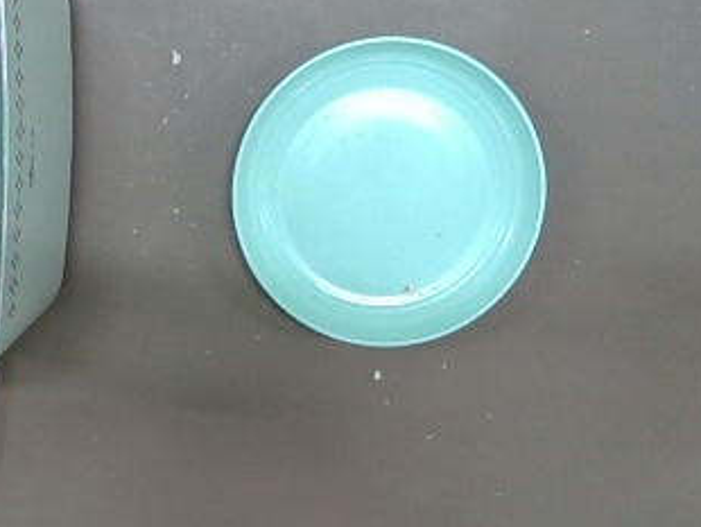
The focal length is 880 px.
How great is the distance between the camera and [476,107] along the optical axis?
57.3cm

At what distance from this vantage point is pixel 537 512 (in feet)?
2.123

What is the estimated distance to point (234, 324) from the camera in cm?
59.6

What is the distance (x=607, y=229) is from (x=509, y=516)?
0.212m

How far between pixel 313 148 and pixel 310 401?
175mm

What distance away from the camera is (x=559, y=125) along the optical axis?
23.48 inches

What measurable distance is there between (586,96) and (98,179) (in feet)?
1.062

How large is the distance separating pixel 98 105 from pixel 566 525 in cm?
43.8

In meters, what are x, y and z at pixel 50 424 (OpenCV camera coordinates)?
(-0.210, 0.113, 0.594)

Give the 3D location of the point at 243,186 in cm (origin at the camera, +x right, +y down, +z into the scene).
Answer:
(-7.0, -5.0, 56.0)

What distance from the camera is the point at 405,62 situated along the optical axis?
0.561 metres

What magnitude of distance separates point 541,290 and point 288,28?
244mm

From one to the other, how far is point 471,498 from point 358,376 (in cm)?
12.1

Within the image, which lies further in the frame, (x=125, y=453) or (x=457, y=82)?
(x=125, y=453)

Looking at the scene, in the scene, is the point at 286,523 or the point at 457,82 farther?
the point at 286,523

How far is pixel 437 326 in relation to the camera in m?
0.592

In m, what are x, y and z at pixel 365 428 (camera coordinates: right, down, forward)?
(0.008, 0.115, 0.621)

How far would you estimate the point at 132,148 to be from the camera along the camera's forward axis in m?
0.565

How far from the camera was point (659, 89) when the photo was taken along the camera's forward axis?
59.9 cm

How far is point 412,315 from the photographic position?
23.40 inches

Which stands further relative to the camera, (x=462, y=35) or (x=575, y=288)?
(x=575, y=288)
